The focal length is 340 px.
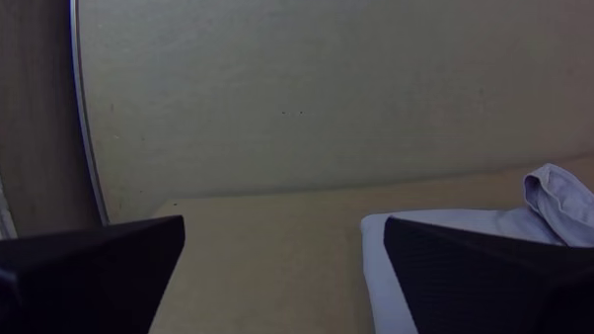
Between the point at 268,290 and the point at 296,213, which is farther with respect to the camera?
the point at 296,213

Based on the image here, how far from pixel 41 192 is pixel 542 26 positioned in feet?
3.268

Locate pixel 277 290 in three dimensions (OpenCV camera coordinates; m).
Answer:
(-0.018, 0.118, 0.311)

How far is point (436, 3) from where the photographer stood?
1.662ft

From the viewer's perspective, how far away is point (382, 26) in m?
0.521

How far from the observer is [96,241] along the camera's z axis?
60mm

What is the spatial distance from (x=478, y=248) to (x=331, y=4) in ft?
1.742

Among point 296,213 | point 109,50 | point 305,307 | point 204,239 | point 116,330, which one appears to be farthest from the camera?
point 109,50

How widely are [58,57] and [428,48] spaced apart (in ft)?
2.252

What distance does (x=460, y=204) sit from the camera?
1.439 ft

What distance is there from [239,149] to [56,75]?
388 millimetres

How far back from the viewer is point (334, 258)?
1.177 ft

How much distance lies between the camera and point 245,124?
57.0 cm

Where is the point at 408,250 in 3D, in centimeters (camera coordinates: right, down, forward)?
(3.2, 2.4, 9.2)

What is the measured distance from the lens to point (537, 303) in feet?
0.148

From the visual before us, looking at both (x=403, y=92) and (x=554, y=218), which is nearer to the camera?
(x=554, y=218)

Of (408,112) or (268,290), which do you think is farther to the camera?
(408,112)

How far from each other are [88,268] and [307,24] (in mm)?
534

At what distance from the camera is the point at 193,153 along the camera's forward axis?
1.924 feet

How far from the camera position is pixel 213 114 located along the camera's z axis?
22.28 inches

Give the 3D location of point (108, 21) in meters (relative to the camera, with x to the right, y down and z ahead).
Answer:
(-0.348, -0.263, 0.517)

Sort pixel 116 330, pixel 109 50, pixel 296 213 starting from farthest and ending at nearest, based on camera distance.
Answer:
1. pixel 109 50
2. pixel 296 213
3. pixel 116 330

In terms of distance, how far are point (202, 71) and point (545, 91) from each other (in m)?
0.660
